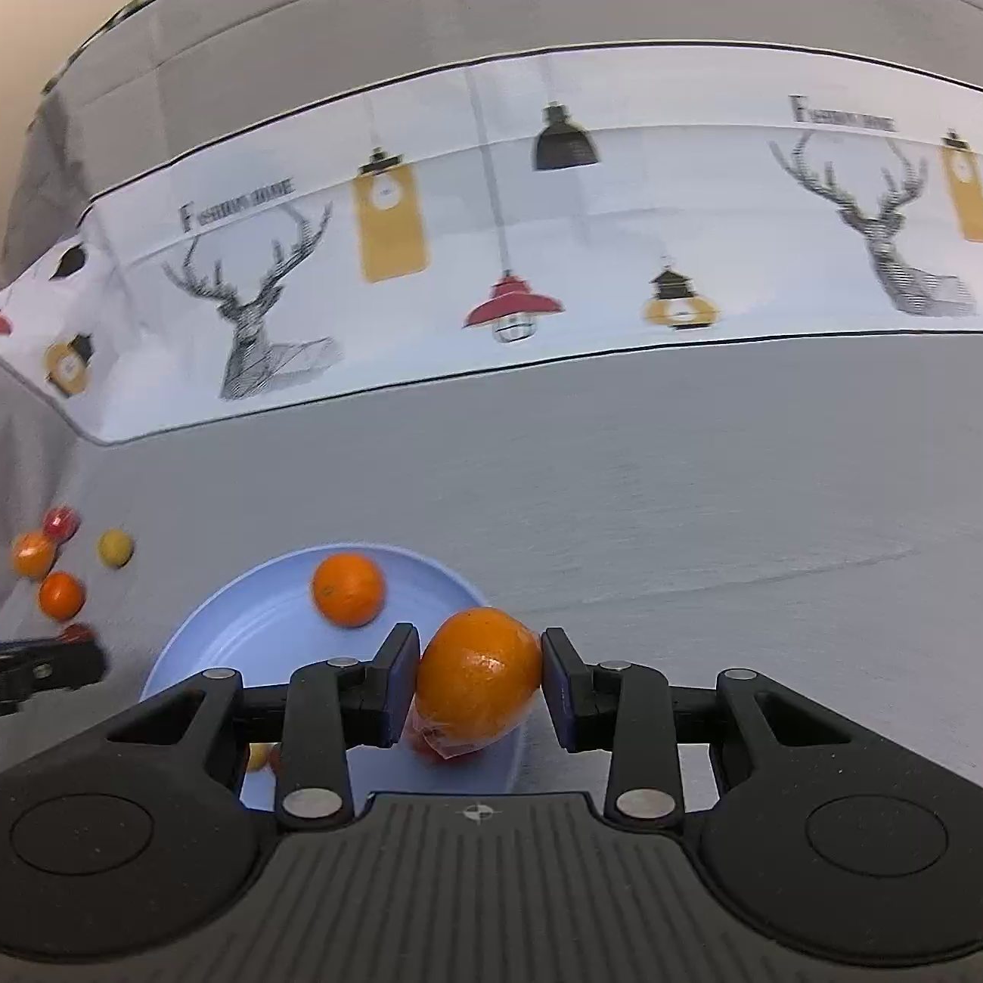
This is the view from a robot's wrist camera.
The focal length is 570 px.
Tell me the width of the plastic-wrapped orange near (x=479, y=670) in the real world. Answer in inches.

About 1.1 in.

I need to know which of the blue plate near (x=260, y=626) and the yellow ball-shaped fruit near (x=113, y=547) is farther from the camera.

The yellow ball-shaped fruit.

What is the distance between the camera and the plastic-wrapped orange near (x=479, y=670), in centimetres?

About 13.0 cm.

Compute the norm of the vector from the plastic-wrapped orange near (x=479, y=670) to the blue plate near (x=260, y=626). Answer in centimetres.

About 20.6 cm.

